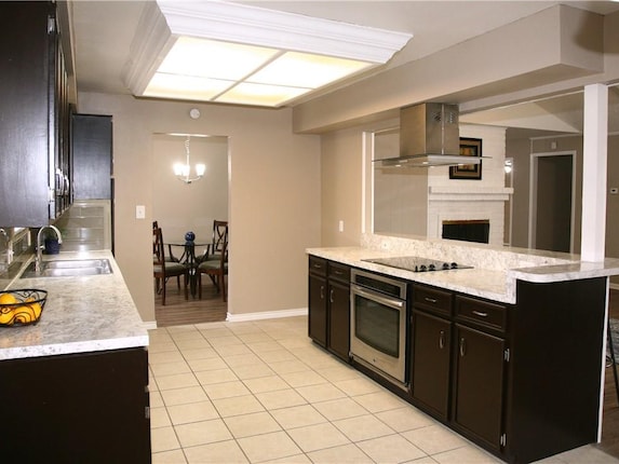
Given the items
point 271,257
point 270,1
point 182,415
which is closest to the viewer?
point 270,1

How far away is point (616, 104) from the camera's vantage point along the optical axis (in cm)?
675

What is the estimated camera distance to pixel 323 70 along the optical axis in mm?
3599

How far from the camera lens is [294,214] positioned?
20.0 ft

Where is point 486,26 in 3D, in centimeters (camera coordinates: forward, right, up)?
(314, 102, 118)

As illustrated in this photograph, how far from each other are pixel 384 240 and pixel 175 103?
2534mm

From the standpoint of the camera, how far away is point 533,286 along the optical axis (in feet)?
8.86

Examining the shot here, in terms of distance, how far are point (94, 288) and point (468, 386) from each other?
2.12m

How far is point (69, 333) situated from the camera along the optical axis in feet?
6.74

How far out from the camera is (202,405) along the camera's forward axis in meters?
3.57

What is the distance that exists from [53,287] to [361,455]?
1.93 m

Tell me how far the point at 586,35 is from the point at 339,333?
8.89ft

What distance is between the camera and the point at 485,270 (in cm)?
362

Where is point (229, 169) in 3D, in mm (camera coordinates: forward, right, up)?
(5846, -852, 662)

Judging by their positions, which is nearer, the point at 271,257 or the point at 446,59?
the point at 446,59

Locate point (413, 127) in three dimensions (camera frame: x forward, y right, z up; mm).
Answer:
(3955, 749, 753)

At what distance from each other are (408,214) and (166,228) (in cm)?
431

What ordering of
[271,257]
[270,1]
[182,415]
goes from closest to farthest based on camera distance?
1. [270,1]
2. [182,415]
3. [271,257]

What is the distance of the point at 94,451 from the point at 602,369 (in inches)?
103

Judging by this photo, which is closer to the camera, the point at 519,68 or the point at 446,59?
the point at 519,68

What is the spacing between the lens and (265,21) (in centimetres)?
294

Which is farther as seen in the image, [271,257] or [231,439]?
[271,257]

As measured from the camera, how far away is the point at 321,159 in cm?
618
